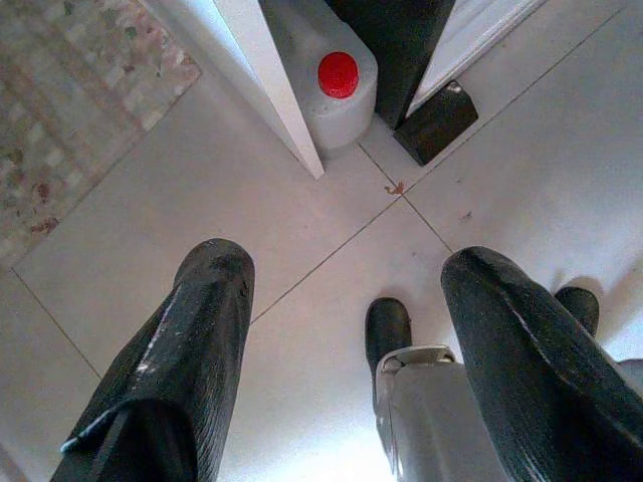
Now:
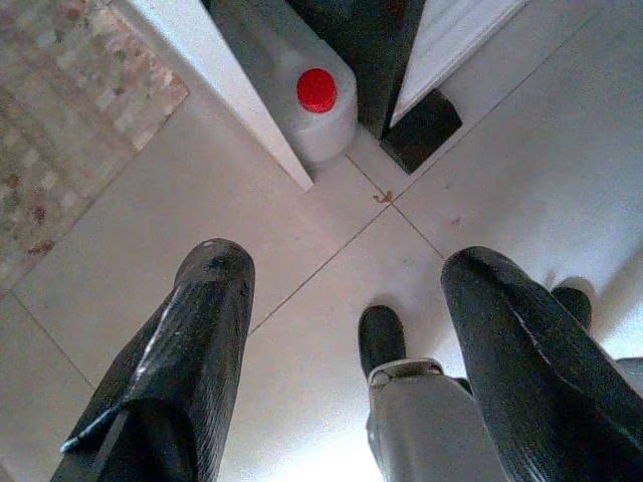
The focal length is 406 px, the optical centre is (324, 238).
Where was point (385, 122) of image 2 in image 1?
[402, 111]
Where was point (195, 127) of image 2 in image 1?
[206, 108]
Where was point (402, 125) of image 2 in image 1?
[417, 116]
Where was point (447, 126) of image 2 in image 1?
[463, 118]
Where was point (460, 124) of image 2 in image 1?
[476, 117]
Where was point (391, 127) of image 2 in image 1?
[407, 117]
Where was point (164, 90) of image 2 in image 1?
[175, 70]
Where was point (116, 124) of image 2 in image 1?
[124, 102]
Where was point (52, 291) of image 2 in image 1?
[55, 270]
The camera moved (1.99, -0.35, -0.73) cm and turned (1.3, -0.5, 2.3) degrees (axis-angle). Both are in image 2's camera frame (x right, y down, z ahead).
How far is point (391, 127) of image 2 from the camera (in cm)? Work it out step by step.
Match in image 1: (407, 117)
Lens distortion: small
Without the rotation = (407, 117) rotated by (-1.3, 0.5, -2.3) degrees = (405, 123)
Parallax in x = 405 − 391 = 14 px
Pixels from centre = 405 − 324 = 81 px
Depth = (focal length × move right − pixels from centre × move ahead) / parallax = (406 × 1.99 − 81 × (-0.73)) / 14 = (807.94 − (-59.13)) / 14 = 867.07 / 14 = 61.9 cm
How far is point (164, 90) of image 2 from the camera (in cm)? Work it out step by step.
Match in image 1: (175, 70)
Lens distortion: small
Without the rotation = (175, 70) rotated by (-1.3, 0.5, -2.3) degrees = (174, 87)
Parallax in x = 174 − 164 = 10 px
Pixels from centre = 174 − 324 = -150 px
Depth = (focal length × move right − pixels from centre × move ahead) / parallax = (406 × 1.99 − (-150) × (-0.73)) / 10 = (807.94 − 109.5) / 10 = 698.44 / 10 = 69.8 cm
